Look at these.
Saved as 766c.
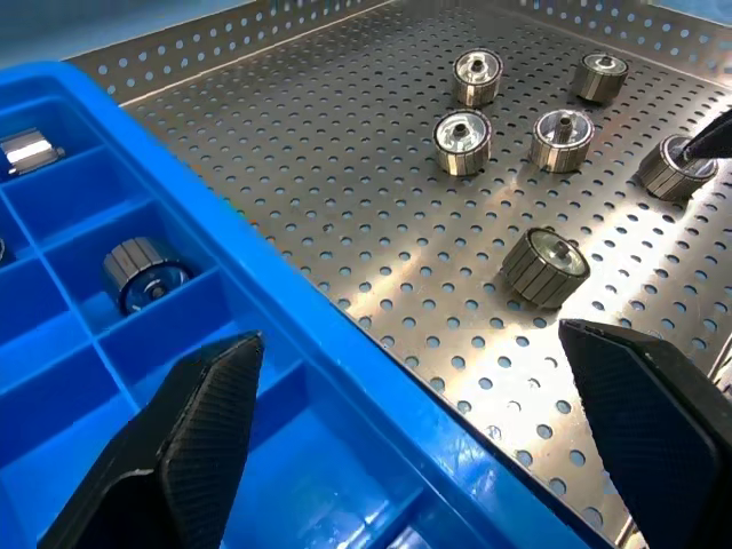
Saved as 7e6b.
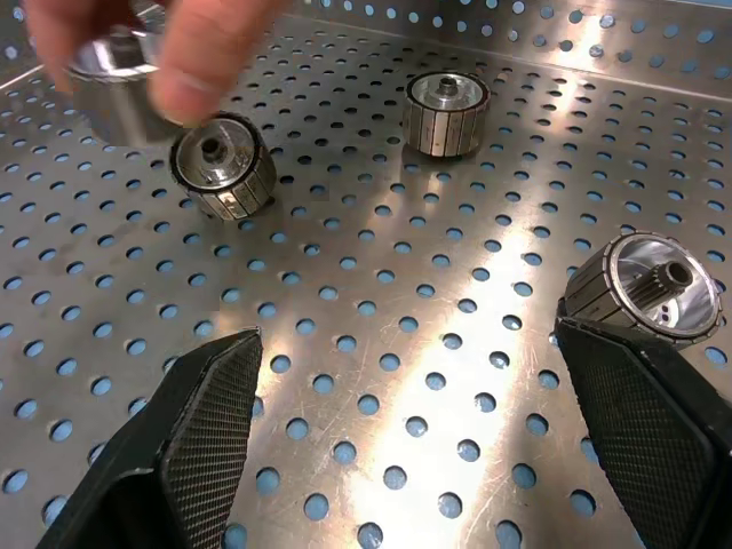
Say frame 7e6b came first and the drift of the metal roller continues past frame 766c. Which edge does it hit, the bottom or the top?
the bottom
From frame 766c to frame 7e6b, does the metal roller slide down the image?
no
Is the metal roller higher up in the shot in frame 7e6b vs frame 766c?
yes
